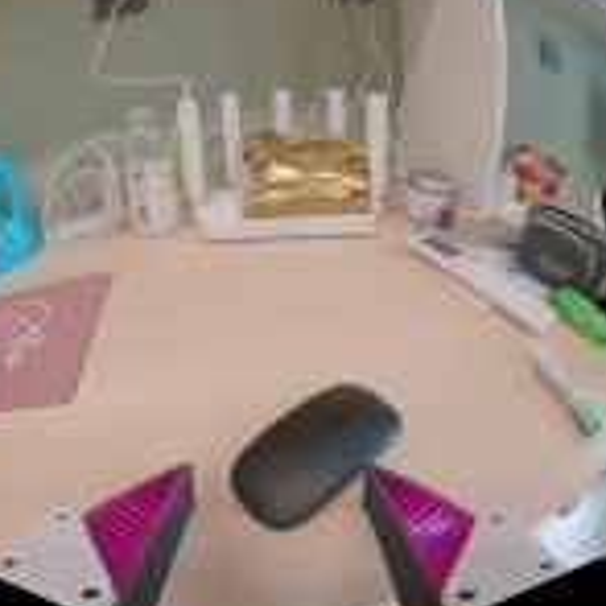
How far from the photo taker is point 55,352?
28.1 centimetres

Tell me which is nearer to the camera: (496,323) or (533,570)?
(533,570)

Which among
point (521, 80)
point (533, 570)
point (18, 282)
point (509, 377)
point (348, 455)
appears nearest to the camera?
point (533, 570)

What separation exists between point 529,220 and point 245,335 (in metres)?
0.346

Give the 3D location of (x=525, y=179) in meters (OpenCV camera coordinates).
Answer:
(0.488, -0.280, 0.641)

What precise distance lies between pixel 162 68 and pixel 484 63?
0.465m

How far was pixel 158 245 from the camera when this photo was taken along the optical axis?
1.476 feet

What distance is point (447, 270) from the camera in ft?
1.228

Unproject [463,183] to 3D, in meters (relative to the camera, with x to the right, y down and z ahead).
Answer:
(0.236, -0.178, 0.471)

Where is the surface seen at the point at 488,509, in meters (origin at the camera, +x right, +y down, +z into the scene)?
(0.117, 0.122, 0.172)

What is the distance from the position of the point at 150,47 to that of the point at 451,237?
20.70 inches

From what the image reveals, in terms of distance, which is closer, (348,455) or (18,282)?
(348,455)

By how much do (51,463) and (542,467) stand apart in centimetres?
34.8

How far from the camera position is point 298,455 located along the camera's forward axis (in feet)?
0.620

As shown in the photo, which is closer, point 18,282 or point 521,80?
point 18,282

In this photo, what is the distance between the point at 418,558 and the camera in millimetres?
79

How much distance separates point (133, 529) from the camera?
0.090 m

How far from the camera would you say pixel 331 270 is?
15.31 inches

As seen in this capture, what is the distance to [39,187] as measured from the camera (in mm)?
476

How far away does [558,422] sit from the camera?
219 mm

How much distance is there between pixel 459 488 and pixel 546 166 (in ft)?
2.688

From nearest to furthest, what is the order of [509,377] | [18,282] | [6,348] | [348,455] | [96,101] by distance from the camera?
[348,455] < [509,377] < [6,348] < [18,282] < [96,101]

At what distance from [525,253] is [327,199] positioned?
0.822 feet
